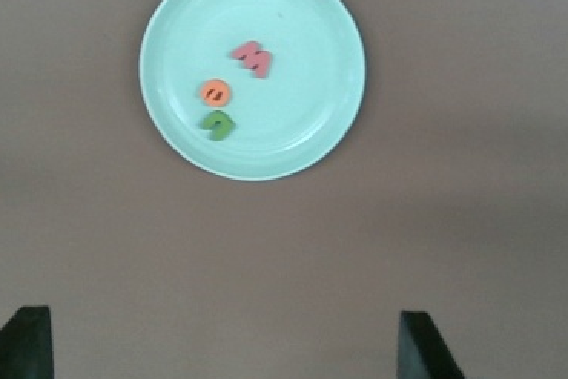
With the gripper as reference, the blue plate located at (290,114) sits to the right.
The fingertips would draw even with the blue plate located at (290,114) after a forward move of 0.391 m.
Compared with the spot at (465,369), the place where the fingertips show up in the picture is higher.
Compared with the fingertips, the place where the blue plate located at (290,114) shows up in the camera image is higher.
